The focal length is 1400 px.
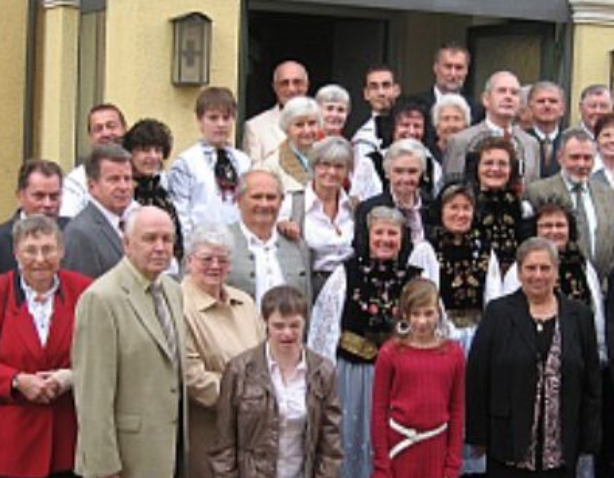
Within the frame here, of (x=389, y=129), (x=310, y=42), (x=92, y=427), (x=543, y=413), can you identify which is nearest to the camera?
(x=92, y=427)

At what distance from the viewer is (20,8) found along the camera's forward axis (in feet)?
37.0

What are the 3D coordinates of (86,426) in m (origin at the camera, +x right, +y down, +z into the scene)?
(-0.86, 0.73, 5.49)

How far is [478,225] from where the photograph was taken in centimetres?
698

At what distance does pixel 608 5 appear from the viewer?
10.5 meters

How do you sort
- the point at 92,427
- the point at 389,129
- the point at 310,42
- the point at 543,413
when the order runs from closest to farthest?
the point at 92,427, the point at 543,413, the point at 389,129, the point at 310,42

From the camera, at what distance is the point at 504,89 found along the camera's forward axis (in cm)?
791

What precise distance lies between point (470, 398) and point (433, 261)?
2.21 feet

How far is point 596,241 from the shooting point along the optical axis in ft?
24.5

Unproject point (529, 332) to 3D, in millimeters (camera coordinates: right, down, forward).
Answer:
(1049, 442, 6561)

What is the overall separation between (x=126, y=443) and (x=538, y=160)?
137 inches

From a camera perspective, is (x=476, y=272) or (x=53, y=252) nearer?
(x=53, y=252)

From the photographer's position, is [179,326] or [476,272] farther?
[476,272]

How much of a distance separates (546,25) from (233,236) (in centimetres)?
497

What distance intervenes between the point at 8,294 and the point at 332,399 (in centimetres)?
141

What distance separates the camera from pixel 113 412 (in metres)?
5.56

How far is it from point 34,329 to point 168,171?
1.85 m

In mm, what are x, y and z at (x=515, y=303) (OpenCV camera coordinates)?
(991, 306, 6623)

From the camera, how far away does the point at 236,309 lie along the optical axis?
241 inches

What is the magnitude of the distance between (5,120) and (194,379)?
5.96 m

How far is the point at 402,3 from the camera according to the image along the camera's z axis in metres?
10.0

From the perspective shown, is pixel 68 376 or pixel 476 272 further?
pixel 476 272

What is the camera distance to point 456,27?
459 inches
